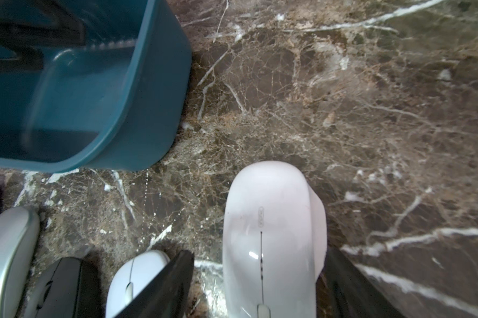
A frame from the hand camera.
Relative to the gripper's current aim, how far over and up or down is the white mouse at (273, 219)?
Right: 1.0 cm / up: 1.0 cm

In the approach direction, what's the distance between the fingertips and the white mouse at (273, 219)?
1.8 cm

